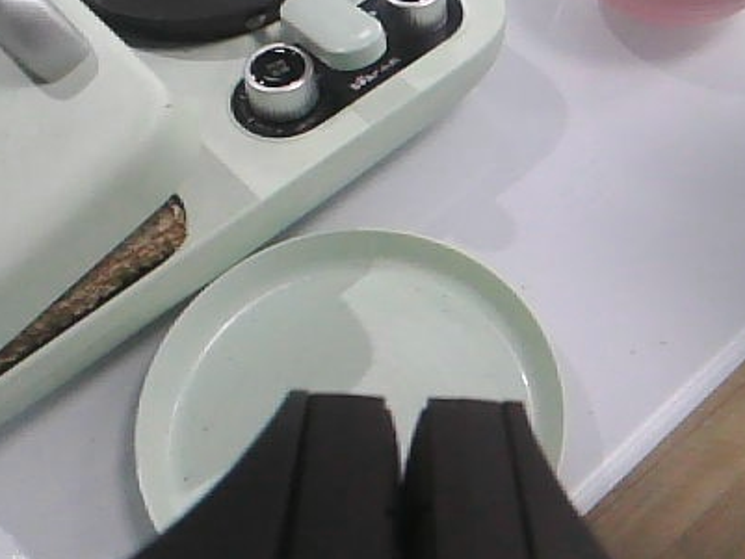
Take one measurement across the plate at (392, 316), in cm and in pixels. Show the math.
Real size ≈ 18.0 cm
Edges: (142, 396), (544, 333)
Size in pixels = √((544 − 142)² + (396 − 333)²) = 407 px
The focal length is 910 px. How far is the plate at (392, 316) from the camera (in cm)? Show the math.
Distance from the camera = focal length × real size ÷ size in pixels = 910 × 18.0 ÷ 407 = 40.2 cm
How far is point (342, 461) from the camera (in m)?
0.10
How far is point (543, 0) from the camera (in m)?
0.56
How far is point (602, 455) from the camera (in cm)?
39.7
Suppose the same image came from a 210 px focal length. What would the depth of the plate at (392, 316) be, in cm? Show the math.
Distance from the camera = focal length × real size ÷ size in pixels = 210 × 18.0 ÷ 407 = 9.3 cm
